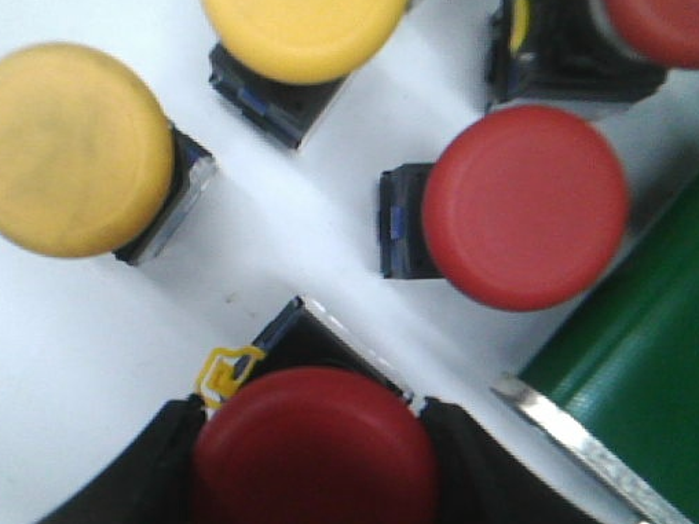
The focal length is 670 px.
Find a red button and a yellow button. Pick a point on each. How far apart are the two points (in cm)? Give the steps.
Red button: pixel (317, 468), depth ≈ 10.3 cm
Yellow button: pixel (66, 150), depth ≈ 12.2 cm
Difference in the image plane ≈ 6.9 cm
Depth difference = 12.2 − 10.3 = 1.9 cm
Total distance = √(difference in the image plane² + depth difference²) = √(6.9² + 1.9²) = 7.2 cm
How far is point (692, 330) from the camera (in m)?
0.134
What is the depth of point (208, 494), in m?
0.105
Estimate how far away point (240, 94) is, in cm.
16.7
